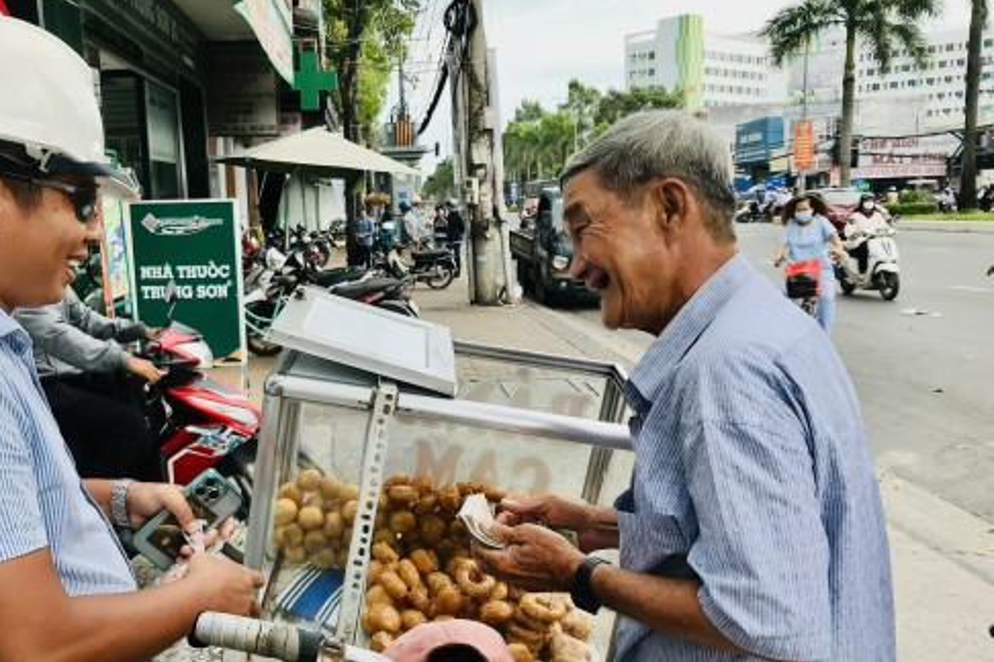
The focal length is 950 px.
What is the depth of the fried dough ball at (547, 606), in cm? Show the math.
Edges: (518, 603), (568, 611)
Real size ≈ 11.5 cm
Apparent size = √((568 − 518)² + (611 − 603)²) = 51 px
Distance from the camera = focal length × real size ÷ apparent size = 950 × 11.5 ÷ 51 = 214.2 cm
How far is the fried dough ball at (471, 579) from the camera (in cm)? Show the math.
Edges: (453, 562), (490, 596)
Real size ≈ 11.3 cm
Apparent size = √((490 − 453)² + (596 − 562)²) = 50 px
Distance from the camera = focal length × real size ÷ apparent size = 950 × 11.3 ÷ 50 = 214.7 cm
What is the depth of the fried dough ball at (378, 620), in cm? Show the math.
Edges: (360, 618), (400, 618)
Real size ≈ 8.8 cm
Apparent size = 400 − 360 = 40 px
Distance from the camera = focal length × real size ÷ apparent size = 950 × 8.8 ÷ 40 = 209.0 cm
